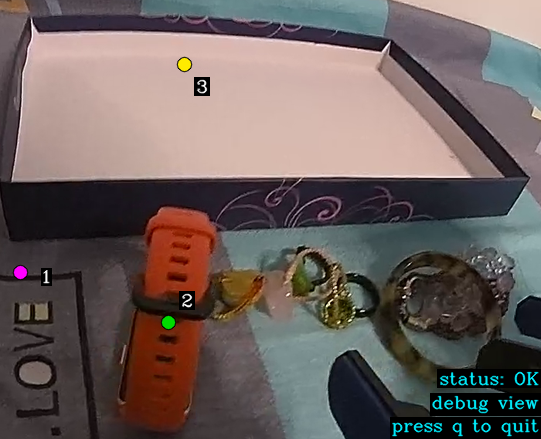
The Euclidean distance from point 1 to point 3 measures two hundred four millimetres.
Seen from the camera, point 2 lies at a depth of one hundred nine millimetres.
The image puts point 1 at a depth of one hundred sixty-five millimetres.
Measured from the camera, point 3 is three hundred seventeen millimetres away.
